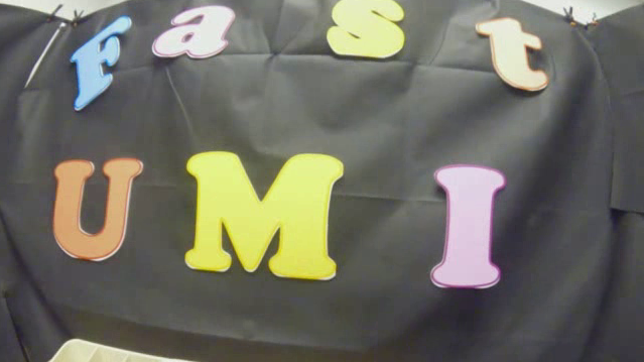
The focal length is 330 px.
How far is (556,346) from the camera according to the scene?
0.56m

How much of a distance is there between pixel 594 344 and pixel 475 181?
1.814 feet

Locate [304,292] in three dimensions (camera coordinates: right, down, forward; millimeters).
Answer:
(-36, 266, 667)

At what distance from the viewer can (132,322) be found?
64.7cm

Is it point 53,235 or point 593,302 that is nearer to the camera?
point 593,302

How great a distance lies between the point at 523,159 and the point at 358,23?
524mm

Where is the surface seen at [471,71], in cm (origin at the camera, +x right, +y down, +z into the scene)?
(33.4, -31.6, 68.9)

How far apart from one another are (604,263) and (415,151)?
545 mm

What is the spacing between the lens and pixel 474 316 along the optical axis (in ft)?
2.06

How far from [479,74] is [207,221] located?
0.73 meters

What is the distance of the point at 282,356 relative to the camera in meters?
0.64

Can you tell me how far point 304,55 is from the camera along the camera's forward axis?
0.74 meters

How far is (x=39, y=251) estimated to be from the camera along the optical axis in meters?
0.65

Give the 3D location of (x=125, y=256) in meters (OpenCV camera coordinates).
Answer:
(-0.471, 0.172, 0.676)

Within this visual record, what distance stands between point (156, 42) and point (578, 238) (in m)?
1.21

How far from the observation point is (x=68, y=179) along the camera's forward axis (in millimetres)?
690

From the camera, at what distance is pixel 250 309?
67.1 cm

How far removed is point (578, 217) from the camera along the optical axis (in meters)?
0.60

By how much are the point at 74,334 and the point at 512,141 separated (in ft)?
4.05
